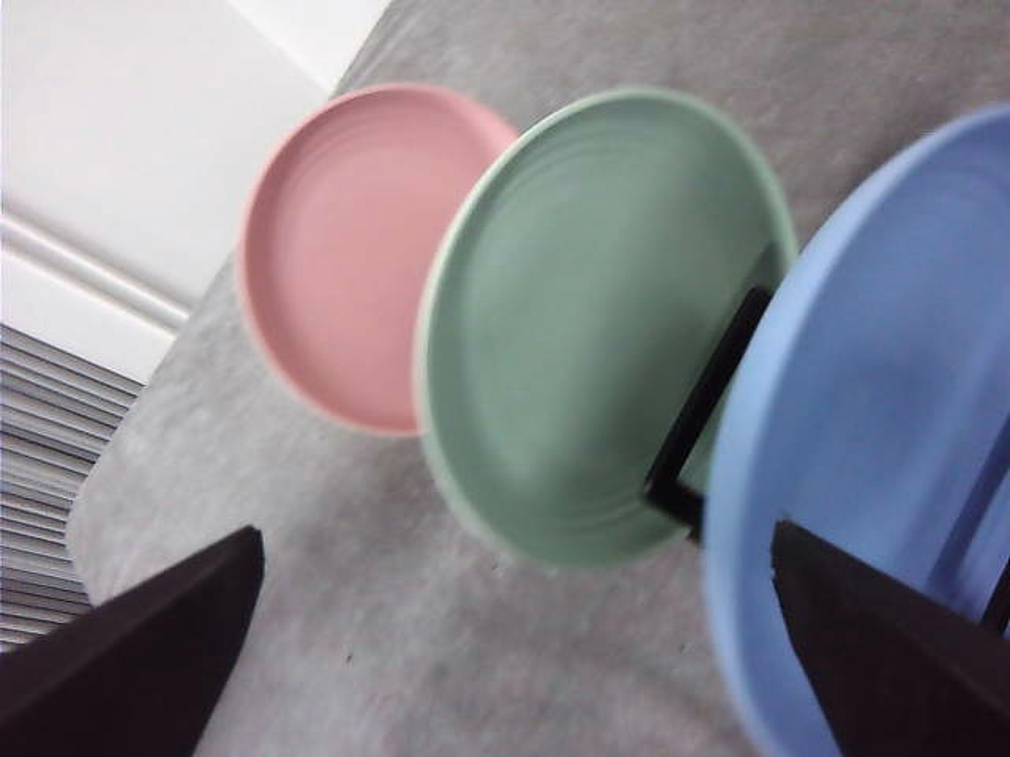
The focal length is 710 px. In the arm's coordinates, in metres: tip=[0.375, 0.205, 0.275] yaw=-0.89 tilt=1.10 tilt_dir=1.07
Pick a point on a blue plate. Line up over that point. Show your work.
Blue plate: pixel (884, 458)
Spot straight below the gripper: (701, 637)
Gap right in the image ≈ 0.043 m
Gap up in the image ≈ 0.061 m
Image right, in the arm's axes = (cos(yaw), sin(yaw)) = (cos(-0.89), sin(-0.89)) = (0.629, -0.777)
Image up, in the arm's axes = (-sin(yaw), cos(yaw)) = (0.777, 0.629)
Move = gap right × image right + gap up × image up = 0.043 × (0.629, -0.777) + 0.061 × (0.777, 0.629) = (0.074, 0.005) m
Target = tip + move = (0.375, 0.205) + (0.074, 0.005) = (0.449, 0.210) m
Distance to move = √(0.074² + 0.005²) = 0.074 m
Lined up before moving (within 0.02 m)? 0.074 ≥ 0.02, so no
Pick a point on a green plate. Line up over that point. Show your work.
Green plate: pixel (592, 316)
Spot straight below the gripper: (701, 637)
Gap right in the image ≈ -0.049 m
Gap up in the image ≈ 0.153 m
Image right, in the arm's axes = (cos(yaw), sin(yaw)) = (cos(-0.89), sin(-0.89)) = (0.629, -0.777)
Image up, in the arm's axes = (-sin(yaw), cos(yaw)) = (0.777, 0.629)
Move = gap right × image right + gap up × image up = -0.049 × (0.629, -0.777) + 0.153 × (0.777, 0.629) = (0.088, 0.134) m
Target = tip + move = (0.375, 0.205) + (0.088, 0.134) = (0.463, 0.339) m
Distance to move = √(0.088² + 0.134²) = 0.160 m
Lined up before moving (within 0.02 m)? 0.160 ≥ 0.02, so no
